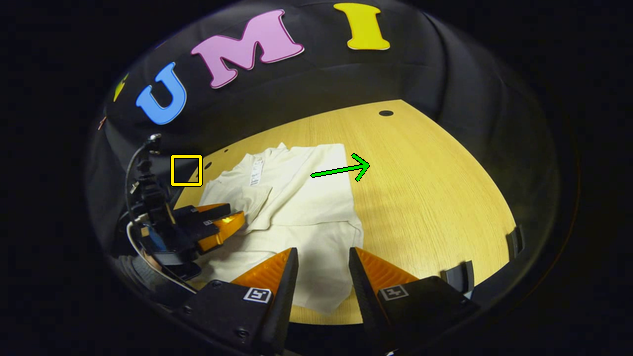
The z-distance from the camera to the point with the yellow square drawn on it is 72.7 cm.
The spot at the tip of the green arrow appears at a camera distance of 35.1 cm.
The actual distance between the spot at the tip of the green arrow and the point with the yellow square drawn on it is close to 99.4 cm.
